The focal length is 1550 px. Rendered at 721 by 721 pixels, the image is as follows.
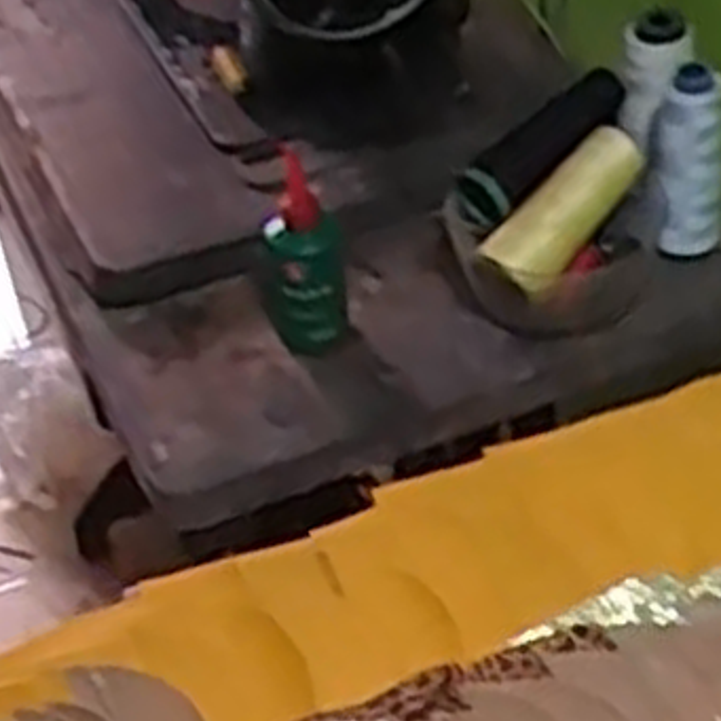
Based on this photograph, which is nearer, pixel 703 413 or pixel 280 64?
pixel 703 413

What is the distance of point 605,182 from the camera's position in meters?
0.887

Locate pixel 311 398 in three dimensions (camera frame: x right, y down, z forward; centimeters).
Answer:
(-2.8, 2.2, 89.1)

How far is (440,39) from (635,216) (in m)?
0.191

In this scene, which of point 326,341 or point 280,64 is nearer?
point 326,341

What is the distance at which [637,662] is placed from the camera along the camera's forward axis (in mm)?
681

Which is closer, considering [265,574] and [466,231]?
[265,574]

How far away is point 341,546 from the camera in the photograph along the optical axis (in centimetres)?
73.1

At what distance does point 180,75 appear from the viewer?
1109mm

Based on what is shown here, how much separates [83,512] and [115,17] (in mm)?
776

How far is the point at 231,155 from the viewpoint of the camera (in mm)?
1024

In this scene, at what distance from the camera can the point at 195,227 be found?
100.5 centimetres

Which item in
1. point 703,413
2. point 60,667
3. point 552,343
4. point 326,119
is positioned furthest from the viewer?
point 326,119

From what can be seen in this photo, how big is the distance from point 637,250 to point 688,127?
0.077 metres

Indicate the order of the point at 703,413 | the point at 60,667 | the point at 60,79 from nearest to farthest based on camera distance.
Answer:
the point at 60,667, the point at 703,413, the point at 60,79

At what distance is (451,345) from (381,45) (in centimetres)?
20.9

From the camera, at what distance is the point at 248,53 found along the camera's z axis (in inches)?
41.69

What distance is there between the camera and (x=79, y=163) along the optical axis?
1053 mm

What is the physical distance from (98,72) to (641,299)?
45.9 centimetres

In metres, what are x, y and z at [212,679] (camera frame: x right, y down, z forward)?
(-0.067, 0.144, 0.695)

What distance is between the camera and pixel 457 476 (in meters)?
0.777

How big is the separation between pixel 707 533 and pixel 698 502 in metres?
0.017

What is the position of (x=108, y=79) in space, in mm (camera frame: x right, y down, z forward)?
(-180, -201, 1126)
